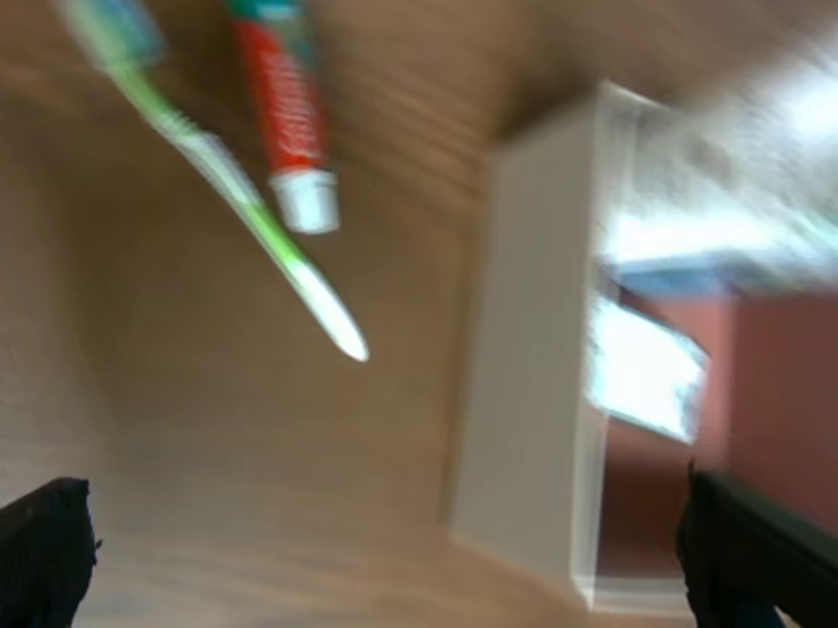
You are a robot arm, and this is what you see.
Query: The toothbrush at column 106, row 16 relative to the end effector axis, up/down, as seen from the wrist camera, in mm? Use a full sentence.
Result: Looking through the wrist camera, the vertical separation between the gripper's forward line and the toothbrush at column 106, row 16 is 63 mm up.
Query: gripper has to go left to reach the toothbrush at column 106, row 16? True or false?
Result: True
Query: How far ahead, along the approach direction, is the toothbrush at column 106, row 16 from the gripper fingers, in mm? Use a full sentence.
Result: Ignoring sideways offset, the toothbrush at column 106, row 16 is ahead of the fingertips along the gripper's pointing direction by 206 mm.
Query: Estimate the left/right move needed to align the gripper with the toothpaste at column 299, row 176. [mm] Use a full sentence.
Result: The left-right offset of the toothpaste with respect to the end effector is 31 mm to the left.
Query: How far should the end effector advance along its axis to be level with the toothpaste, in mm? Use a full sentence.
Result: Counting only the direction the gripper points, the toothpaste is ahead of the jaw tips by 185 mm.
